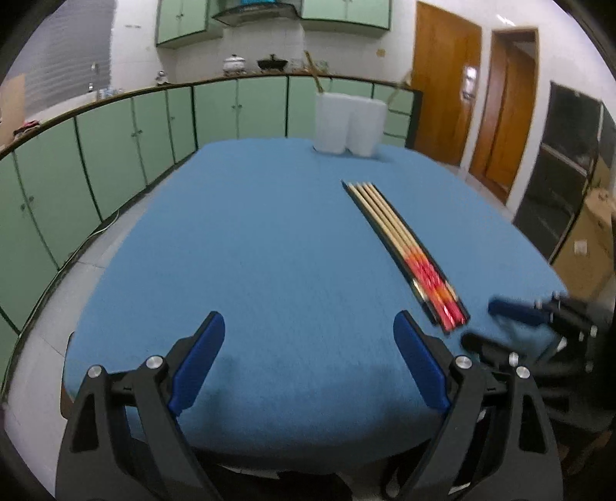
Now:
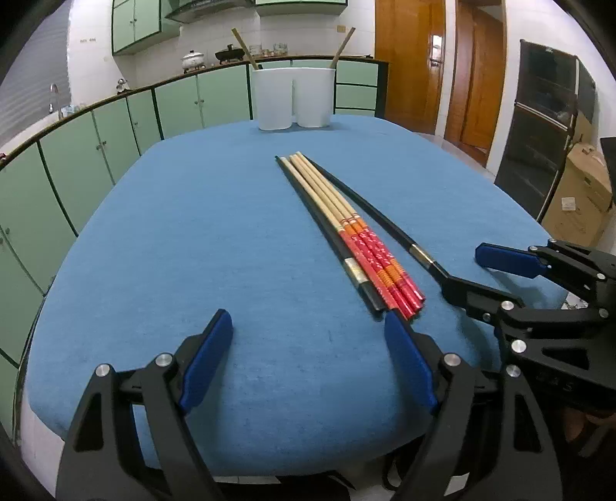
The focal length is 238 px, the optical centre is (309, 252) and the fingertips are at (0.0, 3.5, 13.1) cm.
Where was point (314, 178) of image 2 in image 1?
[382, 208]
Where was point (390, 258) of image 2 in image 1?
[441, 284]
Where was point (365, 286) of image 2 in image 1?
[428, 304]
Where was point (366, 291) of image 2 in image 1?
[429, 307]
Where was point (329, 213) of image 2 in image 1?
[396, 242]
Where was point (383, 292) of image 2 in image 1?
[438, 309]
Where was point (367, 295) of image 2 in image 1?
[430, 311]
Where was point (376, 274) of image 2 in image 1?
[433, 295]
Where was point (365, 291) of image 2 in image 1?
[429, 308]
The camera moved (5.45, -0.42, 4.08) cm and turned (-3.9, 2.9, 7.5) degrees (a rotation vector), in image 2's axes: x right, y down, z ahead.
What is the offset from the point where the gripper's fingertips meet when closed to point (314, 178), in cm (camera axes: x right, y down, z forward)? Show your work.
Same point in image 1: (382, 208)
Lens distortion: small
Without the rotation = (382, 208) rotated by (3.9, -2.9, -7.5) degrees = (363, 183)
Shift in x = 363 - 314 = 49 px
Pixels from centre = 363 - 309 = 54 px
Depth = (focal length * move right - pixels from centre * move ahead) / shift = (238 * 5.45 - 54 * 4.08) / 49 = (1297.1 - 220.32) / 49 = 1076.78 / 49 = 22.0 cm
Right of the camera ≈ 0.5 cm
Down from the camera ≈ -7.1 cm
Offset = (right, down, depth) - fingertips = (0.5, -7.1, 22.0) - (0.0, 3.5, 13.1) = (0.5, -10.6, 8.9) cm
If I closed now, would that point be between the fingertips? no
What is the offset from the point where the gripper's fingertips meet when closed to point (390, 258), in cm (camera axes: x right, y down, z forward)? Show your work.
Same point in image 1: (441, 284)
Lens distortion: too large to triangulate
Depth ≈ 15.0 cm
Right of the camera ≈ 5.4 cm
Down from the camera ≈ 0.3 cm
Offset = (right, down, depth) - fingertips = (5.4, 0.3, 15.0) - (0.0, 3.5, 13.1) = (5.4, -3.2, 1.9) cm
If I closed now, would that point be between the fingertips? no
